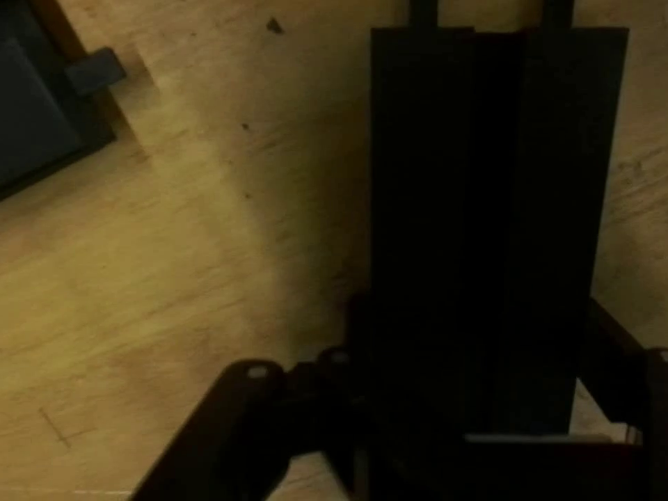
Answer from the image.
- depth at the spot at pixel (x=108, y=169): 0.156 meters
- camera range to the spot at pixel (x=315, y=204): 0.157 meters
- the spot at pixel (x=358, y=136) depth estimate: 0.149 meters
- Euclidean distance the spot at pixel (x=358, y=136) to the spot at pixel (x=177, y=108): 0.052 meters
